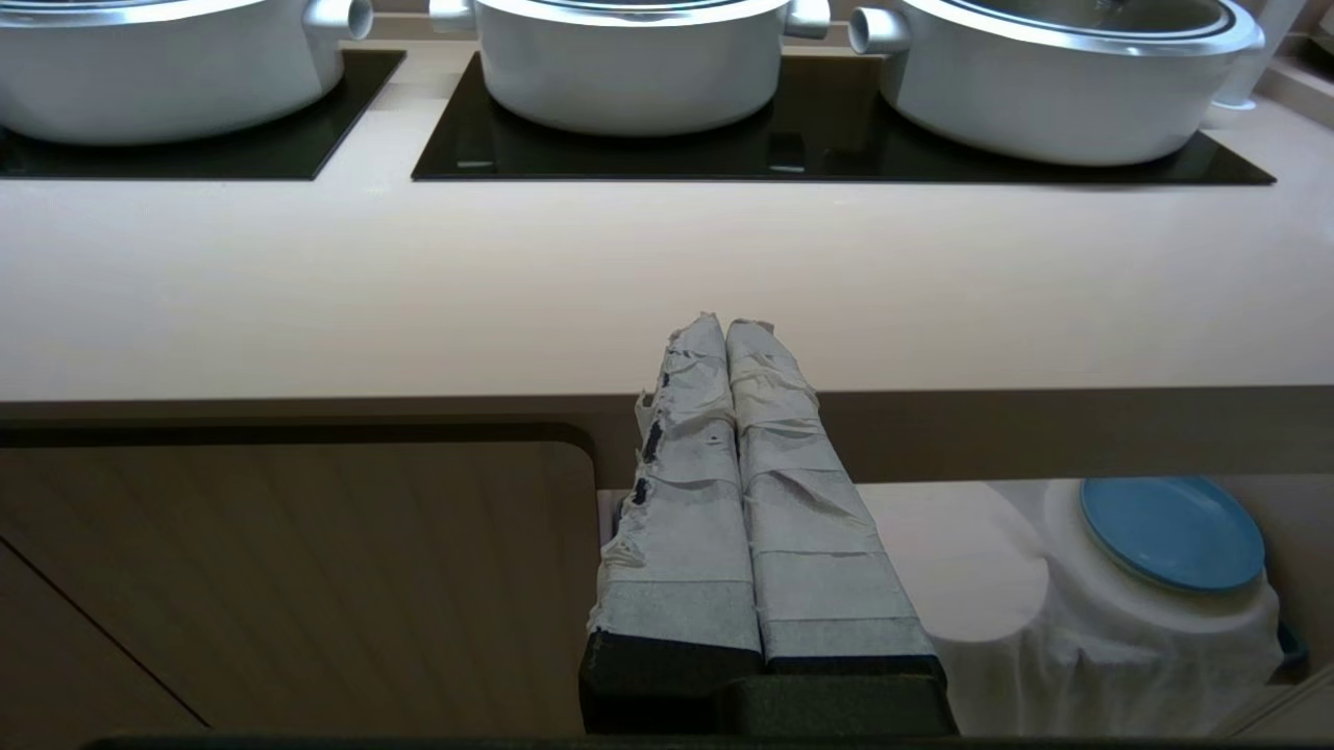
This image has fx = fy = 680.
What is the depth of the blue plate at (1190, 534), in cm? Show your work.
Physical size ≈ 18.6 cm
Edges: (1094, 534), (1260, 534)
Size in the image = 1260 - 1094 = 166 px
Depth = focal length × physical size / size in the image = 680 × 18.6 / 166 = 76.2 cm
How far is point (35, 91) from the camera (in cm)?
55.2
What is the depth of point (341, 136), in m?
0.636
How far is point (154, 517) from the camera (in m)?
0.437
